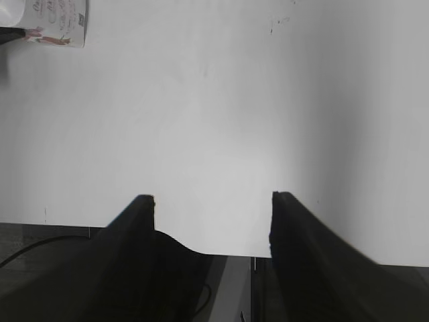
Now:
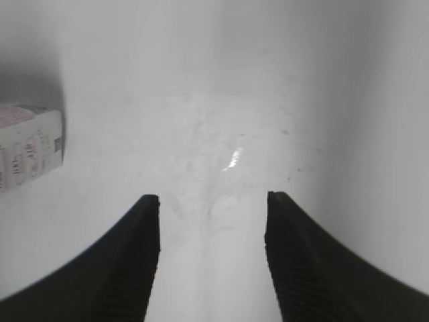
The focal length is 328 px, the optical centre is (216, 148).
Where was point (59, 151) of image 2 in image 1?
[82, 27]
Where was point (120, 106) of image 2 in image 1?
out of view
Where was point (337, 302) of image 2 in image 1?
on the gripper
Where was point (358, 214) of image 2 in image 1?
[335, 56]
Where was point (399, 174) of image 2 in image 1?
[364, 13]
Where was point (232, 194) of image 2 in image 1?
[226, 53]
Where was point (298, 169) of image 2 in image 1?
[280, 21]
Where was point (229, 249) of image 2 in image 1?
[227, 108]
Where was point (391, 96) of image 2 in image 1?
out of view
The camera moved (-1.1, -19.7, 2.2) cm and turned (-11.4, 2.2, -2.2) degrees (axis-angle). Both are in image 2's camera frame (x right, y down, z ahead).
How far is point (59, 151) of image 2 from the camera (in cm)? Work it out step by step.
Match in image 1: (82, 27)
Lens distortion: small
Corrected for the turn = (82, 27) rotated by (11.4, -2.2, 2.2) degrees = (59, -63)
Disparity in y = -63 - 151 = -214 px
Pixels from centre = -63 - 148 = -211 px
Depth = (focal length × move down - pixels from centre × move ahead) / disparity = (328 × (-19.7) - (-211) × 2.2) / (-214) = (-6461.6 - (-464.2)) / (-214) = -5997.4 / (-214) = 28.0 cm
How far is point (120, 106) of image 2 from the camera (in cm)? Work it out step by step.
Match in image 1: out of view, so can't triangulate
Estimated depth ≈ 27.0 cm
